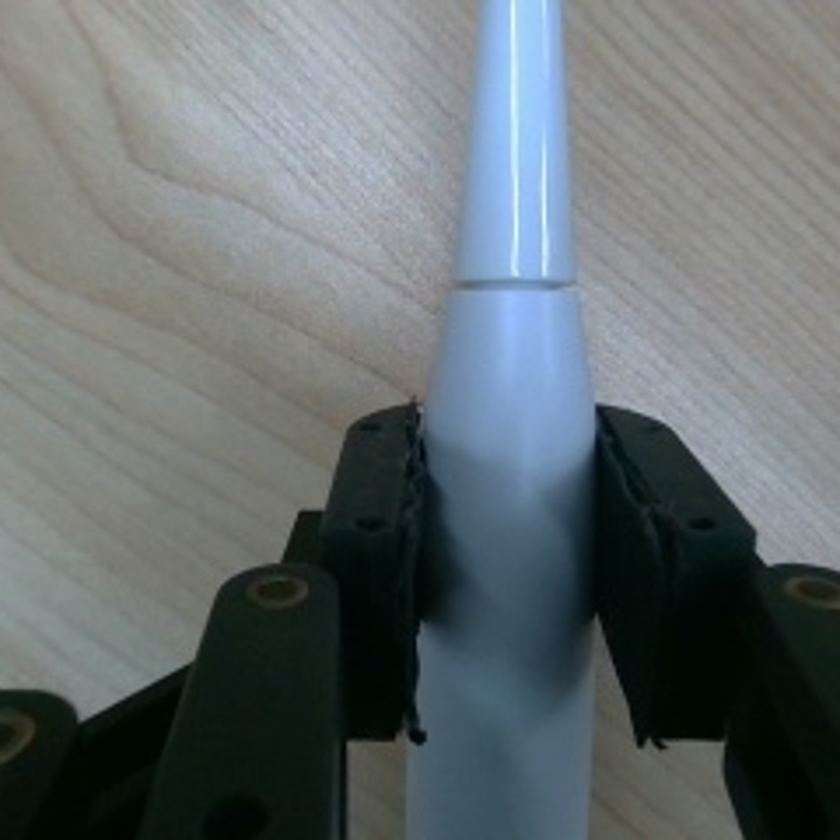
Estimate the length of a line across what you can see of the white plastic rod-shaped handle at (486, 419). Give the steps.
Actual span ≈ 2.0 cm
Endpoints: (424, 417), (592, 424)
Span in the image = sqrt((592 - 424)^2 + (424 - 417)^2) = 168 px
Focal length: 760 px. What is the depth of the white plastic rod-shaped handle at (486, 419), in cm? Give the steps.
Distance from the camera = focal length * actual span / span in the image = 760 * 2.0 / 168 = 9.0 cm
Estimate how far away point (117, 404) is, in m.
0.12
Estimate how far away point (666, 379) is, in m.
0.12
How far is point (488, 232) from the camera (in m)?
0.09
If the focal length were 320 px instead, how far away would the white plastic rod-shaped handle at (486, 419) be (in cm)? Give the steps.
Distance from the camera = focal length * actual span / span in the image = 320 * 2.0 / 168 = 3.8 cm
